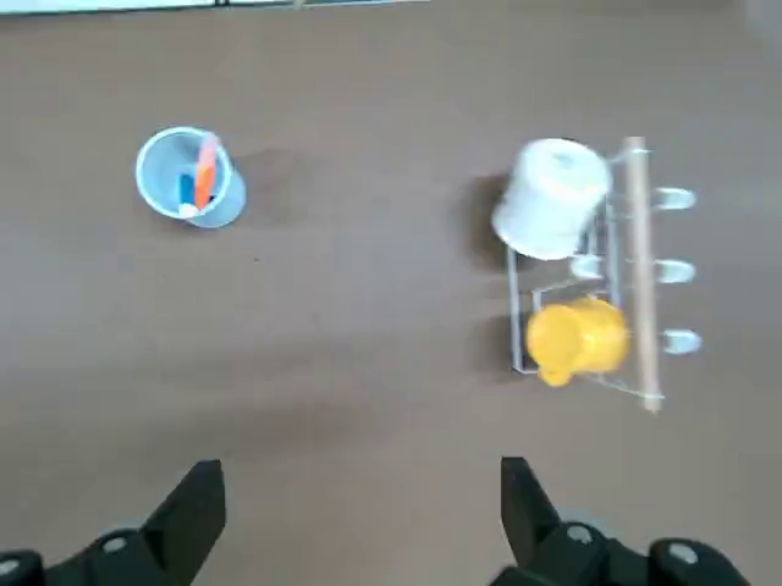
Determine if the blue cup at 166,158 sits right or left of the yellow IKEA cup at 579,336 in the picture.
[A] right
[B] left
[B] left
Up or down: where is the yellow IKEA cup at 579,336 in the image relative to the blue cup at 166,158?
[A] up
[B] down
[B] down
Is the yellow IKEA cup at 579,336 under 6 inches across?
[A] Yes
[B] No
[A] Yes
